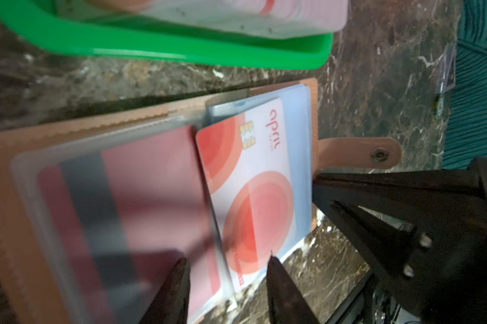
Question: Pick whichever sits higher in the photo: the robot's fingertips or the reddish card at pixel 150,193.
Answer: the reddish card at pixel 150,193

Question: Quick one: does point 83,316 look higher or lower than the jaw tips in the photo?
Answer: lower

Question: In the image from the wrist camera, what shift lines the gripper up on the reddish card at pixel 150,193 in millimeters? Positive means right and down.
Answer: (-29, -35)

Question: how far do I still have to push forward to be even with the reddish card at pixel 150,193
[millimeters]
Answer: 5

